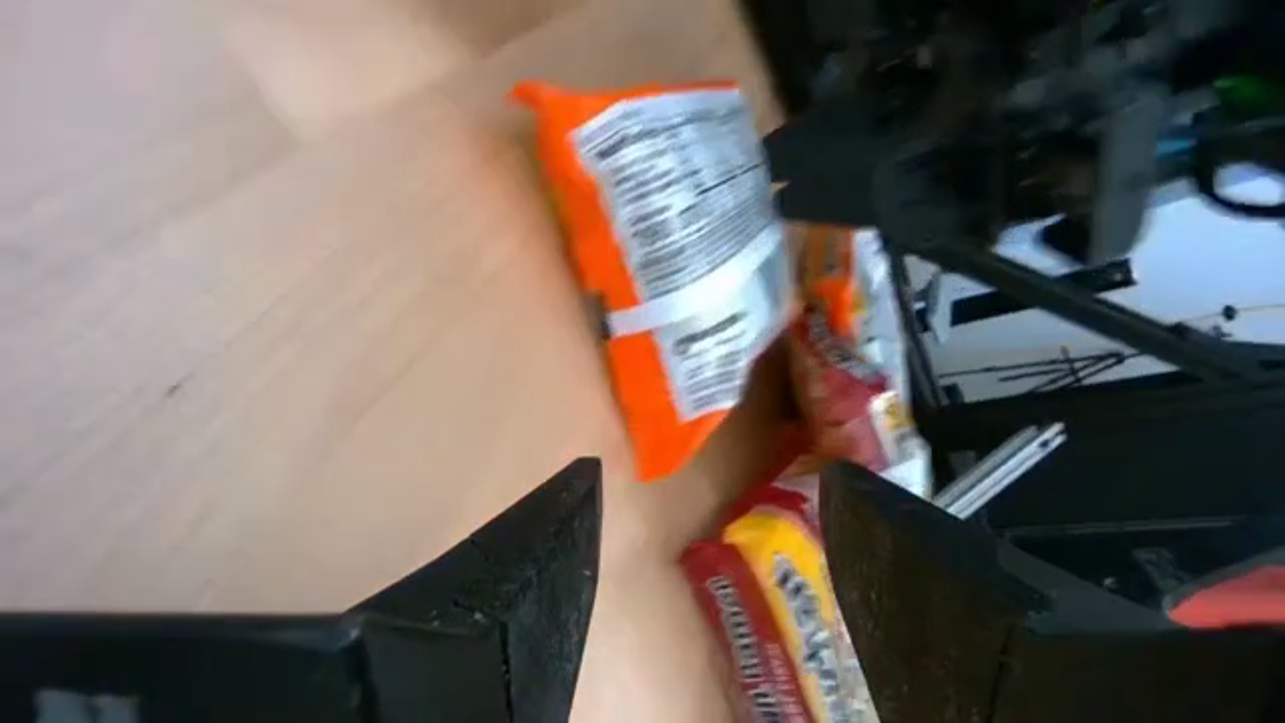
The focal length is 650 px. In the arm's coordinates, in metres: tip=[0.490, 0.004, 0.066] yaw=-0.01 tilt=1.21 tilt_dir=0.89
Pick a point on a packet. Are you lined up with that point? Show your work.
Packet: at (649, 153)
Where the gripper would land if lowered vertically: (428, 531)
Offset right in the image ~ 0.024 m
Offset up in the image ~ 0.110 m
Image right, in the arm's axes = (cos(yaw), sin(yaw)) = (cos(-0.01), sin(-0.01)) = (1.000, -0.010)
Image up, in the arm's axes = (-sin(yaw), cos(yaw)) = (0.010, 1.000)
Move = offset right * image right + offset up * image up = 0.024 * (1.000, -0.010) + 0.110 * (0.010, 1.000) = (0.025, 0.110) m
Goal = tip + move = (0.490, 0.004) + (0.025, 0.110) = (0.515, 0.114) m
Length of the move = sqrt(0.025**2 + 0.110**2) = 0.113 m
Lined up (within 0.02 m)? 0.113 >= 0.02, so no
